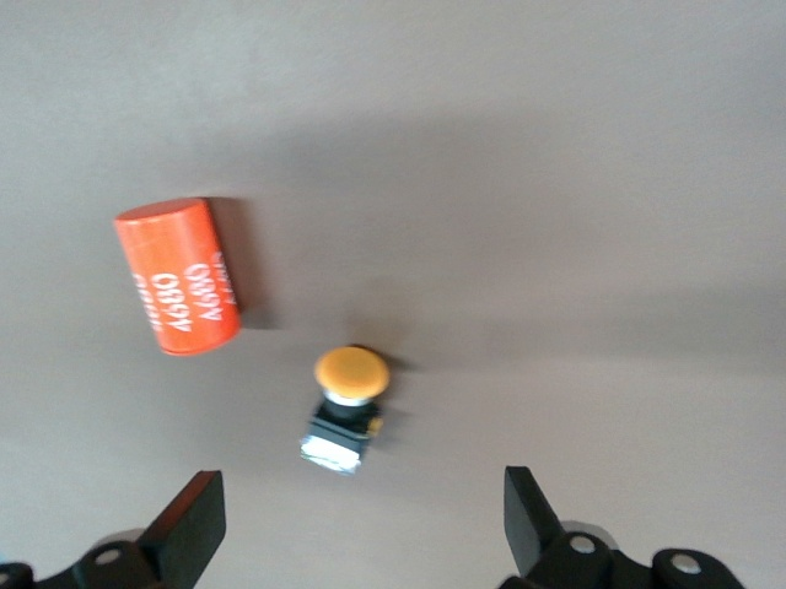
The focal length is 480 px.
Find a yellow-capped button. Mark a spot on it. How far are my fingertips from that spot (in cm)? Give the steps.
Where the fingertips would meet: at (367, 479), depth ≈ 16.4 cm
Yellow-capped button: at (353, 373), depth ≈ 26.4 cm
Forward = object depth - fingertip depth = 26.4 - 16.4 = 10.0 cm
Right of the fingertips ≈ -1.4 cm
Down from the fingertips ≈ -2.1 cm
Straight-line distance = sqrt(forward^2 + right^2 + down^2) = sqrt(10.0^2 + (-1.4)^2 + (-2.1)^2) = 10.3 cm
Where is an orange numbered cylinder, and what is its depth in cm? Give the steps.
Location: (167, 238)
Opposite edges: (138, 289), (224, 264)
Size in the image = sqrt((224 - 138)^2 + (289 - 264)^2) = 90 px
Actual size ≈ 4.7 cm
Depth = focal length * actual size / size in the image = 480 * 4.7 / 90 = 25.1 cm
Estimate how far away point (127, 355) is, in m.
0.347
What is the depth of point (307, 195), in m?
0.250
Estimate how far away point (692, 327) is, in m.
0.222
